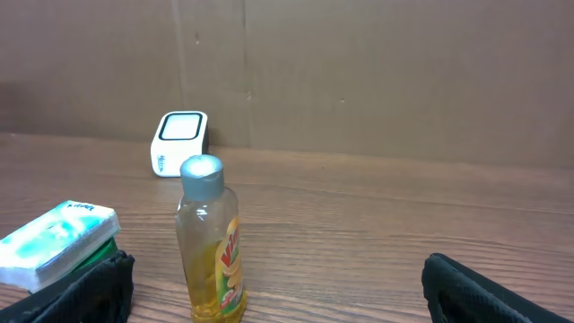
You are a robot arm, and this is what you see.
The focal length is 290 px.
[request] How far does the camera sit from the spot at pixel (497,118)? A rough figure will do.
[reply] Approx. 55 centimeters.
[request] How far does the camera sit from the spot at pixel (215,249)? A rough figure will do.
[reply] Approx. 22 centimeters.
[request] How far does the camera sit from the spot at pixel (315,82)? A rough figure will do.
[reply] Approx. 58 centimeters.
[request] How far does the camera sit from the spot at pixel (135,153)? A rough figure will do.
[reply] Approx. 62 centimeters.
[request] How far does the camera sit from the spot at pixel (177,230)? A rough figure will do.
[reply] Approx. 22 centimeters.
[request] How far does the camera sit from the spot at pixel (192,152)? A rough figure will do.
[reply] Approx. 51 centimeters.
